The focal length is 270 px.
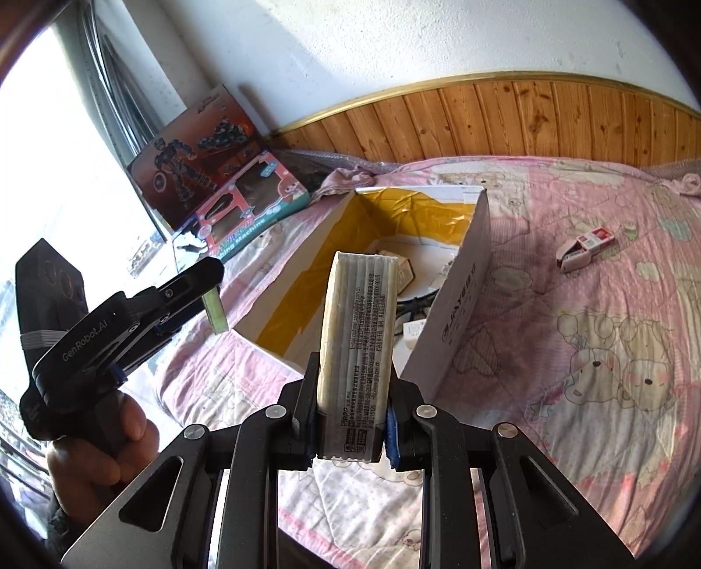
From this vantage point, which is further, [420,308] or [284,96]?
[284,96]

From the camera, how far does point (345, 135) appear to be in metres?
0.715

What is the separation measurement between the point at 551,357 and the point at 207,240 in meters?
0.856

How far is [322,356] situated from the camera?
89 millimetres

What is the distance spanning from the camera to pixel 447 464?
0.054m

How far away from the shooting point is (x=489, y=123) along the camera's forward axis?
48.7cm

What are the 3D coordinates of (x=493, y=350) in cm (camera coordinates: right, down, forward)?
(17.4, 7.2, 28.4)

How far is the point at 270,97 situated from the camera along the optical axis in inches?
27.49

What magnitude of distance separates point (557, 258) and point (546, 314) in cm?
9.1

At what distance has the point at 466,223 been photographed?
36.6 cm

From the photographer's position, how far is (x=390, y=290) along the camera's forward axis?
0.297ft

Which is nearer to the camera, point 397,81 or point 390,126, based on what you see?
point 397,81

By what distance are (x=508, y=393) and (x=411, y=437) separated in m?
0.241

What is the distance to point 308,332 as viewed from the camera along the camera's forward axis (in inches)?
16.61

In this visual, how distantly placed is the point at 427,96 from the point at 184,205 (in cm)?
82.3

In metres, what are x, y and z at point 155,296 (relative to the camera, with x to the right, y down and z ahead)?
(-0.103, 0.003, 0.119)

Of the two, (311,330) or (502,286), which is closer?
(502,286)
